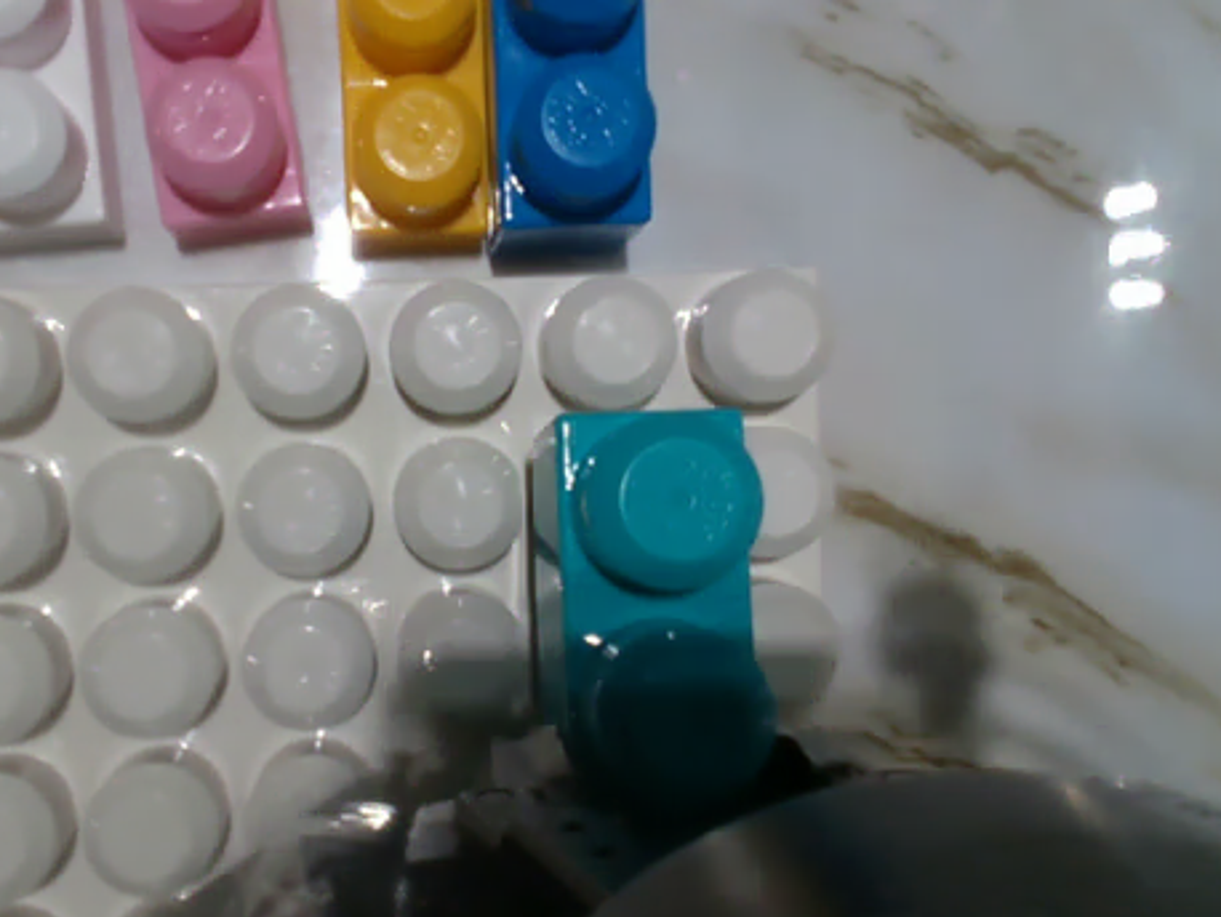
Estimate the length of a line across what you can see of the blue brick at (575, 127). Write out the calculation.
Real span: about 3.2 cm
Edges: (497, 127), (654, 127)
Apparent span = 654 - 497 = 157 px
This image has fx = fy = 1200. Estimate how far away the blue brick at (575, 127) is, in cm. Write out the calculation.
Depth = focal length * real span / apparent span = 1200 * 3.2 / 157 = 24.5 cm
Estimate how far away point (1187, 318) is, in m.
0.289
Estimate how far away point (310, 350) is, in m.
0.241
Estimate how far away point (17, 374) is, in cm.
23.8
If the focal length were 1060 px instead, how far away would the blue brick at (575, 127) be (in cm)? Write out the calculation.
Depth = focal length * real span / apparent span = 1060 * 3.2 / 157 = 21.6 cm
